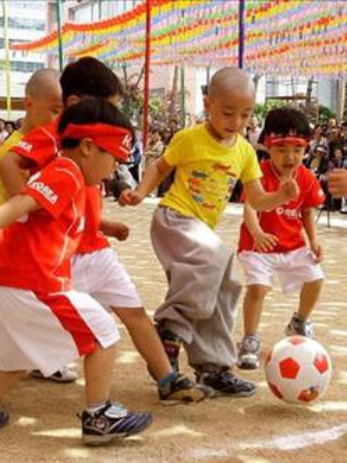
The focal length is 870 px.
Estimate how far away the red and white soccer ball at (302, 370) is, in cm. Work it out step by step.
Edges: (263, 369), (332, 369)
True size ~ 29.4 cm
Size in the image = 332 - 263 = 69 px
Distance from the camera = focal length * true size / size in the image = 870 * 29.4 / 69 = 370.7 cm
